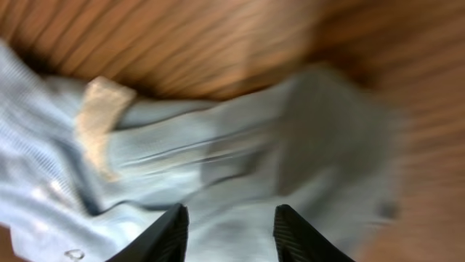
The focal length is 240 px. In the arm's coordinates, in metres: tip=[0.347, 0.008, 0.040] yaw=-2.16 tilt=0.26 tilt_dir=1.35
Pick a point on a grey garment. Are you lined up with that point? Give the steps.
Grey garment: pixel (288, 145)
Spot straight below the gripper: (246, 165)
Offset right in the image ≈ 0.020 m
Offset up in the image ≈ 0.012 m
Image right, in the arm's axes = (cos(yaw), sin(yaw)) = (cos(-2.16), sin(-2.16)) = (-0.556, -0.831)
Image up, in the arm's axes = (-sin(yaw), cos(yaw)) = (0.831, -0.556)
Move = offset right × image right + offset up × image up = 0.020 × (-0.556, -0.831) + 0.012 × (0.831, -0.556) = (-0.001, -0.023) m
Goal = tip + move = (0.347, 0.008) + (-0.001, -0.023) = (0.346, -0.015) m
Distance to move = √((-0.001)² + (-0.023)²) = 0.023 m
Lined up (within 0.02 m)? 0.023 ≥ 0.02, so no
